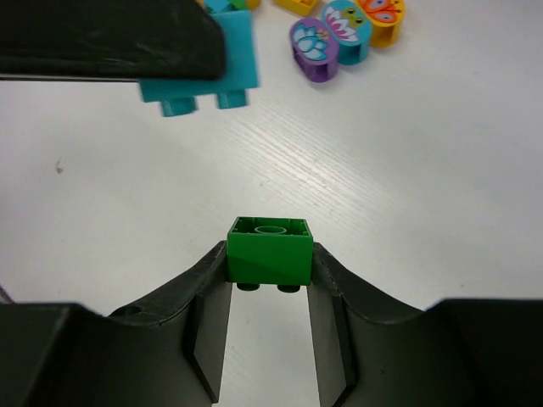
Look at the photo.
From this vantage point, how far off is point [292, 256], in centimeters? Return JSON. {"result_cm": 12.3}
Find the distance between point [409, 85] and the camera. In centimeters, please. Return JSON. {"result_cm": 34.1}
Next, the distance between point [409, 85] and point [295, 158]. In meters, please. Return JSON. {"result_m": 0.139}
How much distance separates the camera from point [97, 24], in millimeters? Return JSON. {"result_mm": 71}
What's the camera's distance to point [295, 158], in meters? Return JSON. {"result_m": 0.343}
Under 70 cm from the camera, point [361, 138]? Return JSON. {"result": true}
